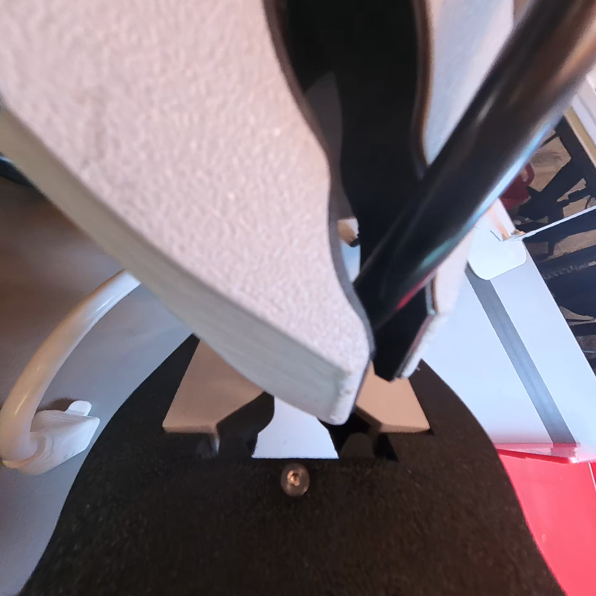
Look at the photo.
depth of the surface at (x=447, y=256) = 3.6 centimetres
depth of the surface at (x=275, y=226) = 2.6 centimetres
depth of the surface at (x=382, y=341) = 5.1 centimetres
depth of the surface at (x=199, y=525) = 4.3 centimetres
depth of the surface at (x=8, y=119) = 1.7 centimetres
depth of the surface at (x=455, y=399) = 6.8 centimetres
